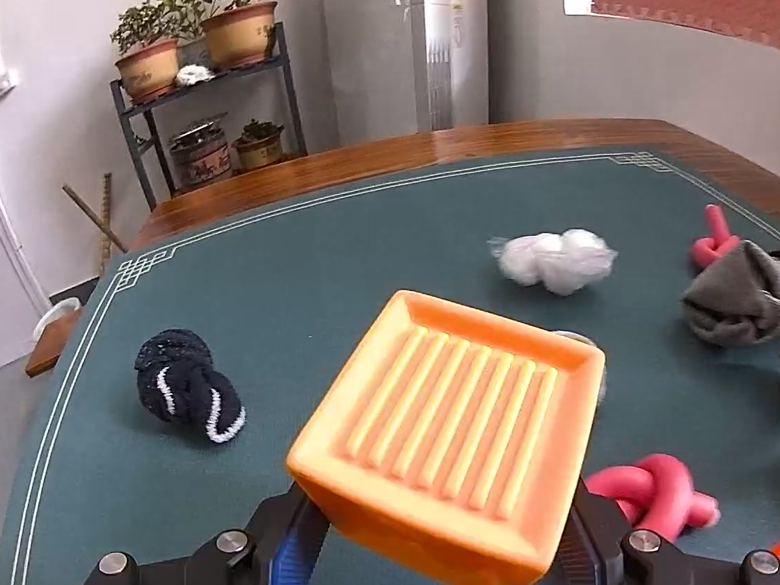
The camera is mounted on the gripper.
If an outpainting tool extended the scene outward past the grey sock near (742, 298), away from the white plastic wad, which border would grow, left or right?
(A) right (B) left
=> (A) right
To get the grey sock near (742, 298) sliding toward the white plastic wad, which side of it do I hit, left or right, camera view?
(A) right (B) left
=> (A) right
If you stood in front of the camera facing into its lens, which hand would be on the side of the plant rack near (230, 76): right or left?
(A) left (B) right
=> (B) right
